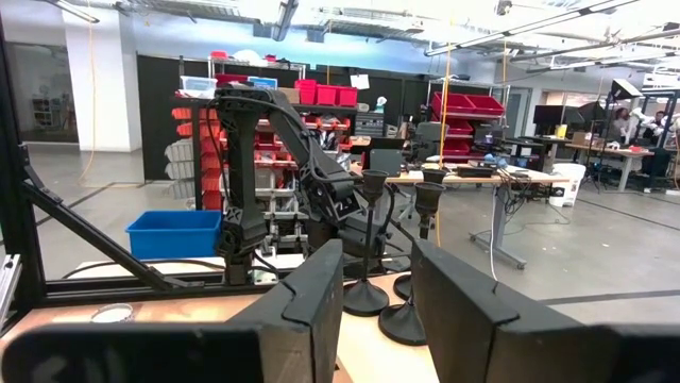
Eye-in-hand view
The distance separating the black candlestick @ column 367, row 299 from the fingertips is 33.4 centimetres.
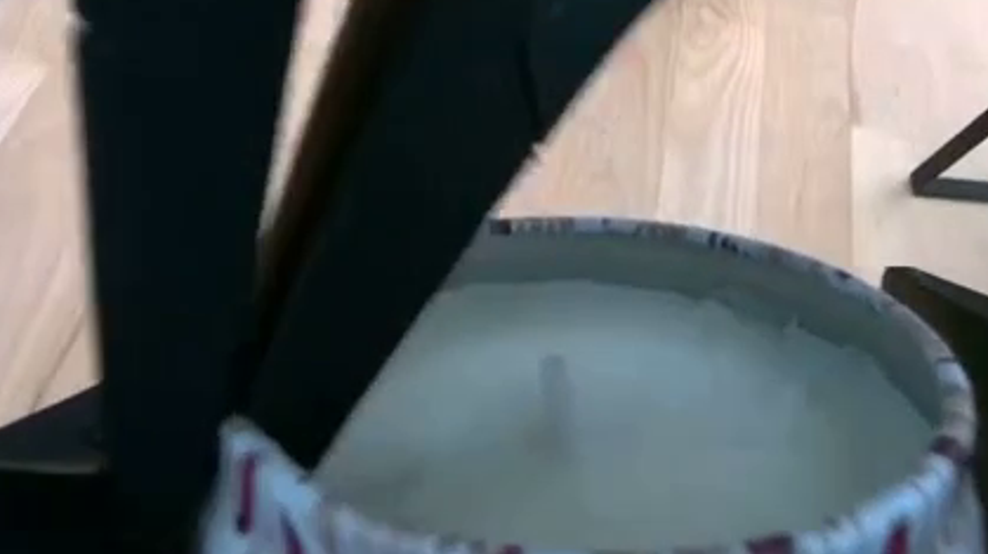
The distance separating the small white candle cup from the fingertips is 3.5 centimetres.
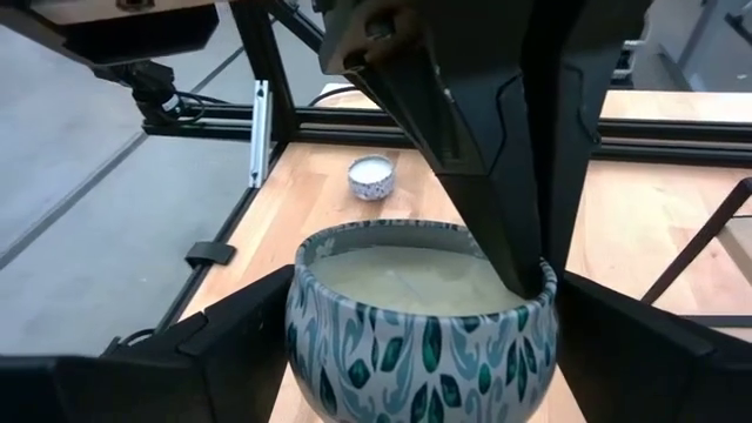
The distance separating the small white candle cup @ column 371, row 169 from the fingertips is 39.5 centimetres.
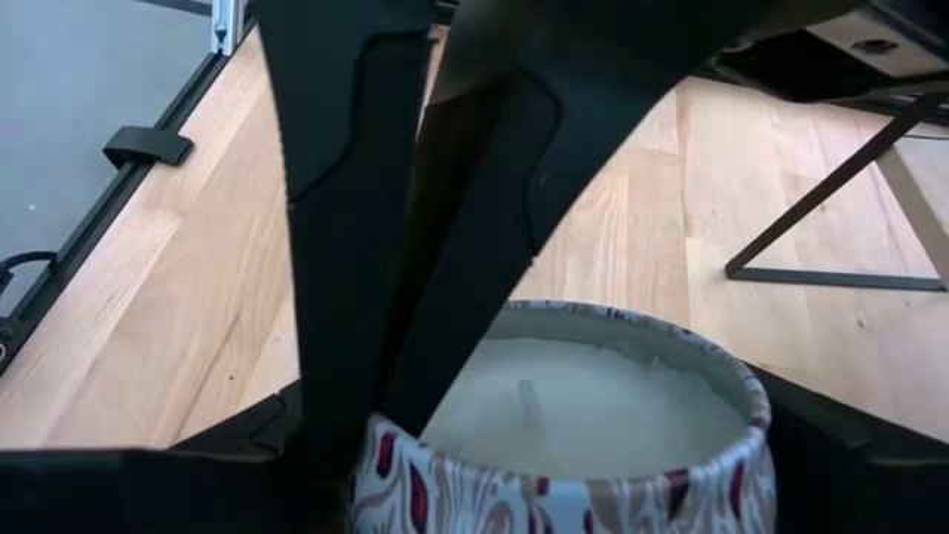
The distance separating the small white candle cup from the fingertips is 6.0 centimetres.
